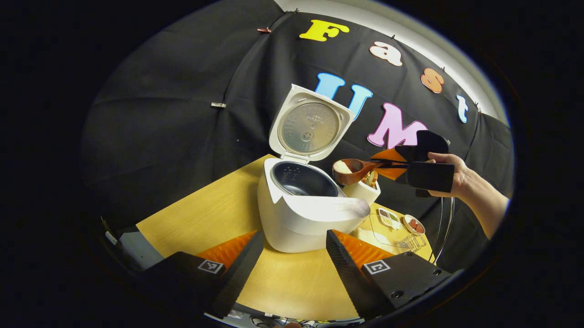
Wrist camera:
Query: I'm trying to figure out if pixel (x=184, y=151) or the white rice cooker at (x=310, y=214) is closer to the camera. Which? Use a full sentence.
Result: Measured from the camera, the closer of pixel (x=184, y=151) and the white rice cooker at (x=310, y=214) is the white rice cooker at (x=310, y=214).
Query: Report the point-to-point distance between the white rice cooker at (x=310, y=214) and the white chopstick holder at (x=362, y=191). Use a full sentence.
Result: Taking depth into account, the white rice cooker at (x=310, y=214) and the white chopstick holder at (x=362, y=191) are 37.5 cm apart.
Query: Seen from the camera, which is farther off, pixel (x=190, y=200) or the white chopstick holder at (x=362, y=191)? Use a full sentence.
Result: Of pixel (x=190, y=200) and the white chopstick holder at (x=362, y=191), the camera is farther from the white chopstick holder at (x=362, y=191).
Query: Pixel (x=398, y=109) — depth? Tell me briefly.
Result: Pixel (x=398, y=109) lies at roughly 60.3 cm from the camera.
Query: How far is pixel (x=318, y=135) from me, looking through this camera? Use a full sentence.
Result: In this image, the depth of pixel (x=318, y=135) is roughly 45.3 cm.
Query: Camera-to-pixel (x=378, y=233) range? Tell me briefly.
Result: The distance from the camera to pixel (x=378, y=233) is 47.9 cm.
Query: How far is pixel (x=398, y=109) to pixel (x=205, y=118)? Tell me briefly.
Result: The distance of pixel (x=398, y=109) from pixel (x=205, y=118) is about 111.8 cm.
